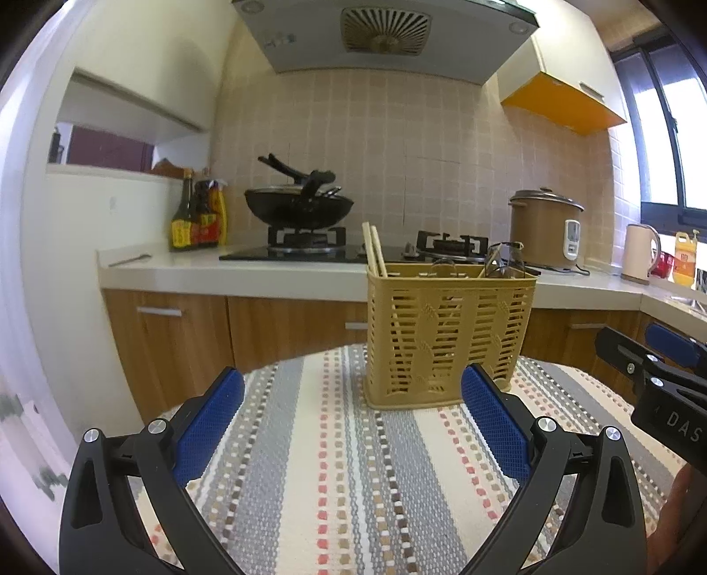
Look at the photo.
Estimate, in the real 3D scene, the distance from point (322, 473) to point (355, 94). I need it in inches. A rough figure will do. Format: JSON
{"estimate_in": 45}

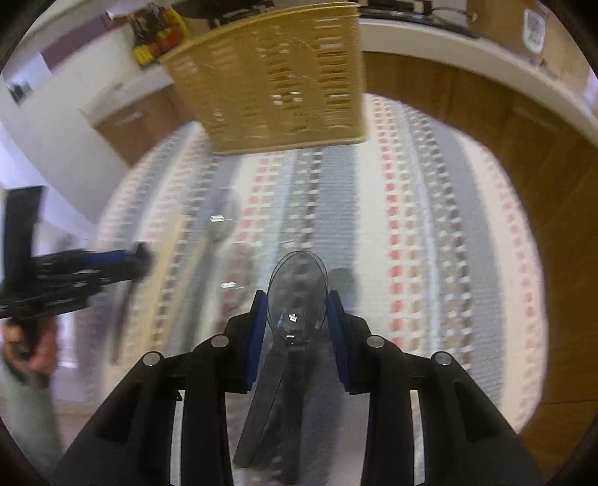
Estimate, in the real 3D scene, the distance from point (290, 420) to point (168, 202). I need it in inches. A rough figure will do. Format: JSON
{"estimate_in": 10}

